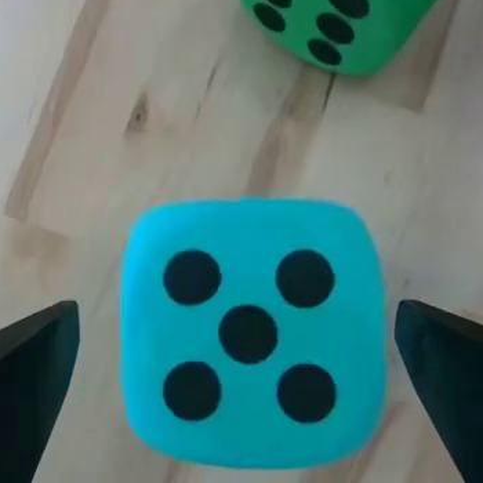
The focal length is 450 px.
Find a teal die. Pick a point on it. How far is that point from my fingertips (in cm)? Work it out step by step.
Where the fingertips would meet: at (241, 316), depth ≈ 11.0 cm
Teal die: at (250, 333), depth ≈ 12.9 cm
Forward = object depth − fingertip depth = 12.9 − 11.0 = 1.9 cm
Right of the fingertips ≈ 0.4 cm
Down from the fingertips ≈ 0.8 cm
Distance = √(forward² + right² + down²) = √(1.9² + 0.4² + 0.8²) = 2.1 cm
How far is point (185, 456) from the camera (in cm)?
12.8
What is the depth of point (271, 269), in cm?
13.0
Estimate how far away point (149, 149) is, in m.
0.218
